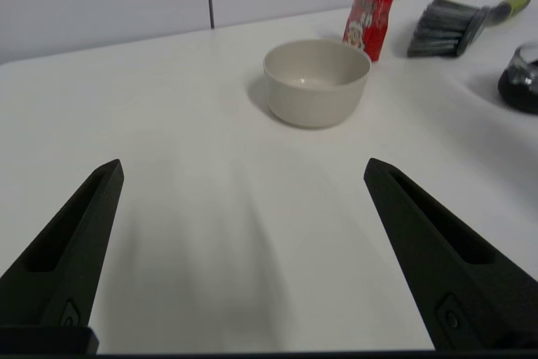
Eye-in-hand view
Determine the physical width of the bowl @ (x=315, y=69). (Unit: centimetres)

10.0

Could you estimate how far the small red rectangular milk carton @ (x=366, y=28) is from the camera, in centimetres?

41.3

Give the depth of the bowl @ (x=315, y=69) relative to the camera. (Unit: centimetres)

40.3

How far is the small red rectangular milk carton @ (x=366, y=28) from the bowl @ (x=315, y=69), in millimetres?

90

